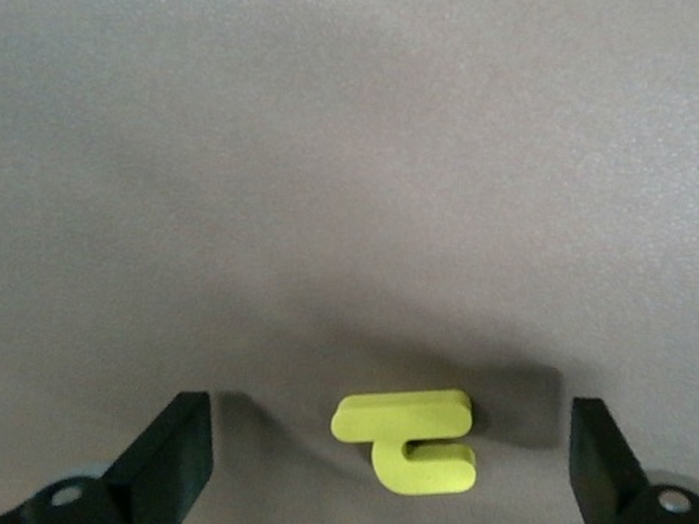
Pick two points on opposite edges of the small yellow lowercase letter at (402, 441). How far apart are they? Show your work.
Actual size ≈ 2.5 cm
Edges: (400, 391), (406, 494)
Size in pixels = √((406 − 400)² + (494 − 391)²) = 103 px
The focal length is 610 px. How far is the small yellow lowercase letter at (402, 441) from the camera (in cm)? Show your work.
Depth = focal length × actual size ÷ size in pixels = 610 × 2.5 ÷ 103 = 14.8 cm
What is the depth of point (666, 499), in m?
0.10
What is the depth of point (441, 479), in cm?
14.7
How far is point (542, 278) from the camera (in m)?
0.15
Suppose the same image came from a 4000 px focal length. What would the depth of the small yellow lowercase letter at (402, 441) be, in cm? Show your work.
Depth = focal length × actual size ÷ size in pixels = 4000 × 2.5 ÷ 103 = 97.1 cm
